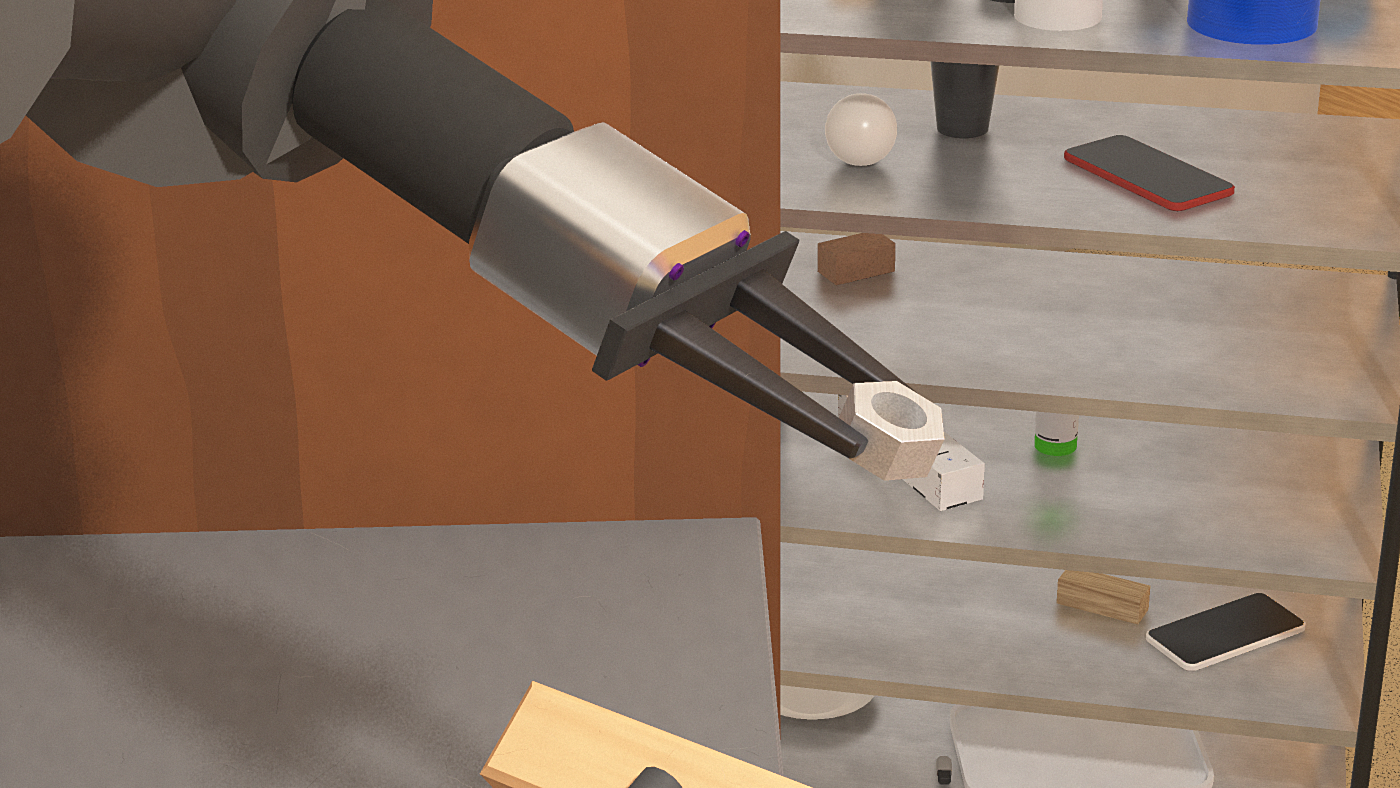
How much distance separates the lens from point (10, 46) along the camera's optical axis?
0.529 metres

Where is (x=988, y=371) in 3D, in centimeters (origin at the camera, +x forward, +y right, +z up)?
(230.5, 26.6, 2.1)

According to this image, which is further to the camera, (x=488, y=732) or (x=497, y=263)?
(x=488, y=732)

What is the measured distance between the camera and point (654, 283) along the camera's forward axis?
0.680m

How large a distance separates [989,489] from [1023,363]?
17.4 centimetres

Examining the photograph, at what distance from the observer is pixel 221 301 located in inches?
45.93

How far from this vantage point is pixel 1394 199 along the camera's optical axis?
2230 millimetres

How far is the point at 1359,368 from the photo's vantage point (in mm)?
2299

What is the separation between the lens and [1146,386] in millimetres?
2274

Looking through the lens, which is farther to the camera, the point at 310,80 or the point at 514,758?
the point at 310,80

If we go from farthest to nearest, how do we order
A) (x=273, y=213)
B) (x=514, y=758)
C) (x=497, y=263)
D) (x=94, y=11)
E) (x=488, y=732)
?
(x=273, y=213), (x=488, y=732), (x=497, y=263), (x=94, y=11), (x=514, y=758)

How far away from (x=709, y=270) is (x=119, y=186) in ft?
1.688

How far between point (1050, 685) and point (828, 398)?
394mm

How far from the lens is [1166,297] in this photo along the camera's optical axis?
2.440 metres

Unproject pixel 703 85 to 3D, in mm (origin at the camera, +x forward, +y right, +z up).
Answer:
(1123, 2, 139)

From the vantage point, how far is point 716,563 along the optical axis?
3.905 ft

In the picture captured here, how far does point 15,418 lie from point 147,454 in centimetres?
6.4

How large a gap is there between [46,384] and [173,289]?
0.081 meters

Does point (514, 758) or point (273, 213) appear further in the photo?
point (273, 213)

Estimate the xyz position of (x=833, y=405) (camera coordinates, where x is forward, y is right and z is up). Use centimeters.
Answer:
(260.2, 13.9, -1.2)

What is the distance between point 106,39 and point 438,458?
0.572 meters

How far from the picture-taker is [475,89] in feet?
2.349

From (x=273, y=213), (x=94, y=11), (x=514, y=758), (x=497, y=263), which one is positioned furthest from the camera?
(x=273, y=213)
